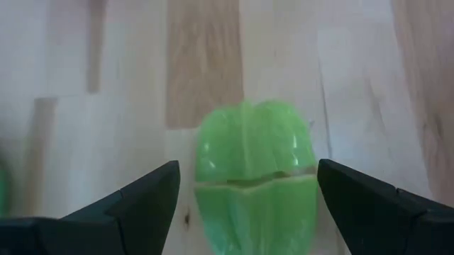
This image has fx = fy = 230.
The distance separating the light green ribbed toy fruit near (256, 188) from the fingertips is 2.3 cm.
